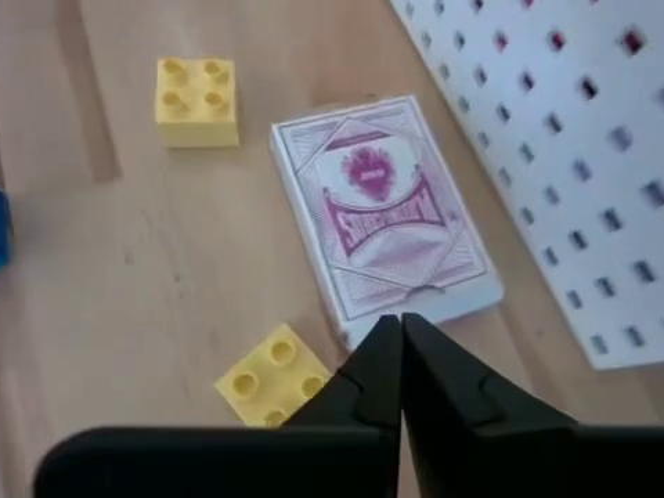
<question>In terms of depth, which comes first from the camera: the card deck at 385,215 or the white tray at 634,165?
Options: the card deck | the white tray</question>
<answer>the white tray</answer>
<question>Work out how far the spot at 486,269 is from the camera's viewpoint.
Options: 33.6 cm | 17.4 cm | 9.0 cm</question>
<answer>17.4 cm</answer>
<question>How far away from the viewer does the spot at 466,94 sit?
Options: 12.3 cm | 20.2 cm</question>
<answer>20.2 cm</answer>
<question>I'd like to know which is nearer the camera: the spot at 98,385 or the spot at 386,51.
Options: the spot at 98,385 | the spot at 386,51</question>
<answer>the spot at 98,385</answer>
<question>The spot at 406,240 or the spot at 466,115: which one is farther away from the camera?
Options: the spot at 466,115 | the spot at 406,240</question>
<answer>the spot at 466,115</answer>
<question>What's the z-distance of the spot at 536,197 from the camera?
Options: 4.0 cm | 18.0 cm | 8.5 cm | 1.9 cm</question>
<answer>18.0 cm</answer>
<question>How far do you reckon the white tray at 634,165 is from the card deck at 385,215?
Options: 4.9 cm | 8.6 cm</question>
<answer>8.6 cm</answer>
